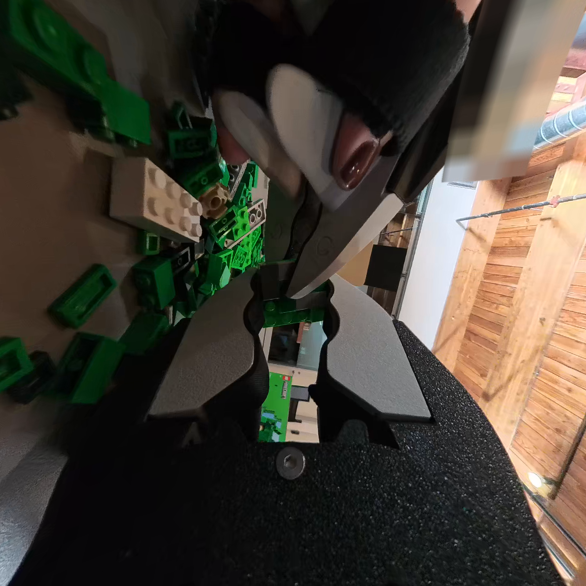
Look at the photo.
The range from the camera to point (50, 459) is 6cm.
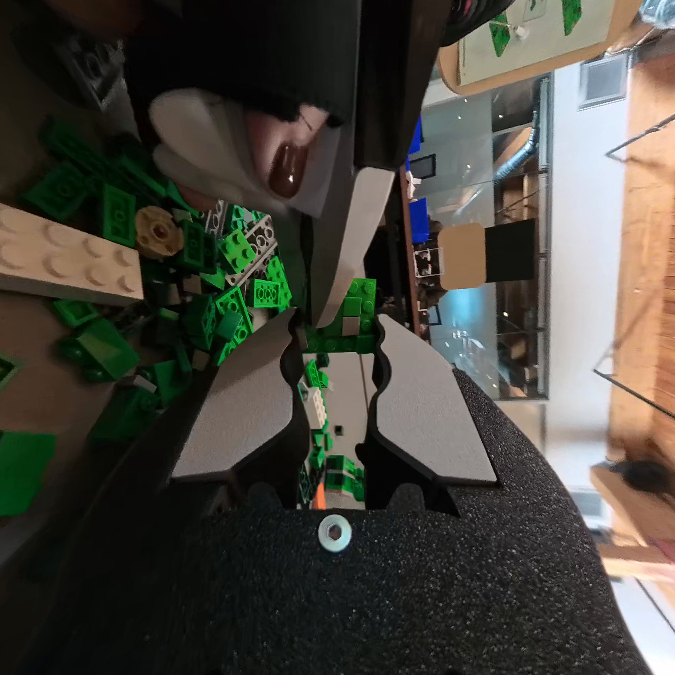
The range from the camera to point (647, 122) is 277cm.
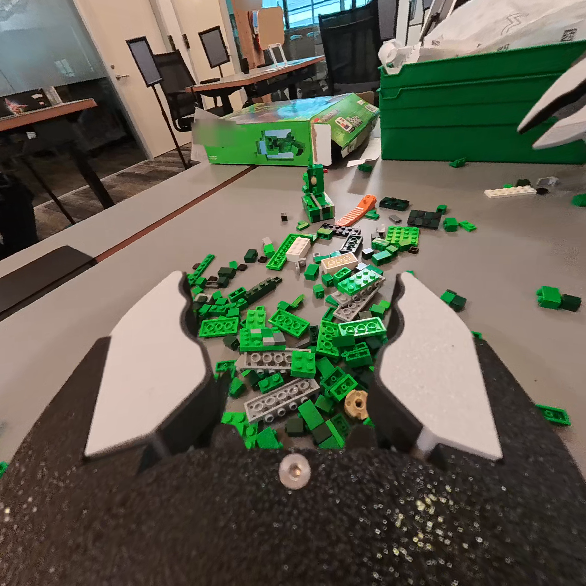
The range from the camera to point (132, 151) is 350cm.
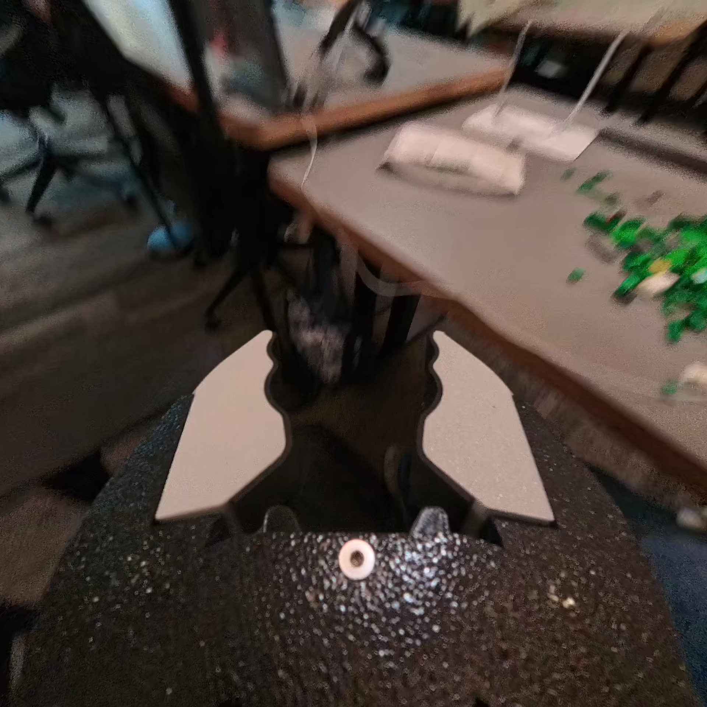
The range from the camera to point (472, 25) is 49cm.
